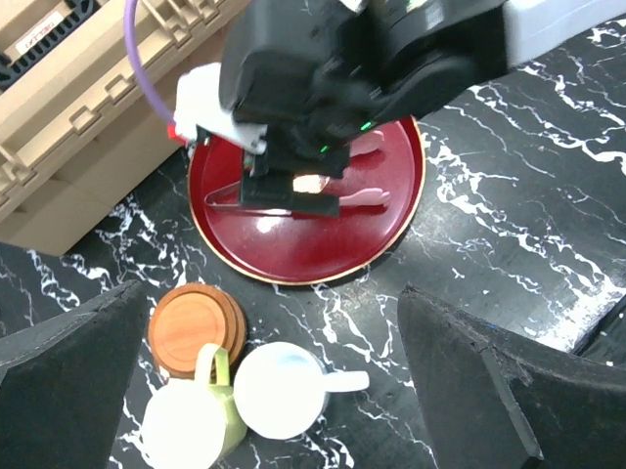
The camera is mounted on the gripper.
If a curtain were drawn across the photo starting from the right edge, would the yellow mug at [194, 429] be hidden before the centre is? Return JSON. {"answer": "no"}
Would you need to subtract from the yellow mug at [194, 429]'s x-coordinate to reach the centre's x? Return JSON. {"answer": "no"}
